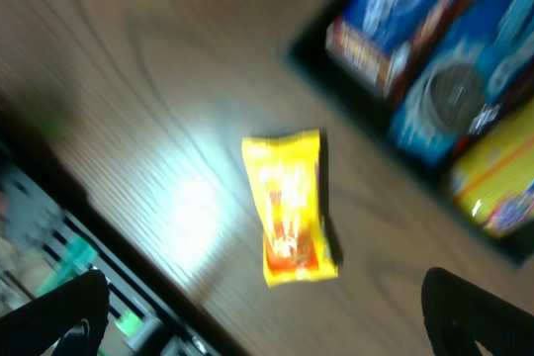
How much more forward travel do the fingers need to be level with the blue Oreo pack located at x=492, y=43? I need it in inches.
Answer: about 5.0 in
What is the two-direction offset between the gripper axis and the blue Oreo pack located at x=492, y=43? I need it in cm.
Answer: right by 13.3 cm, up by 6.5 cm
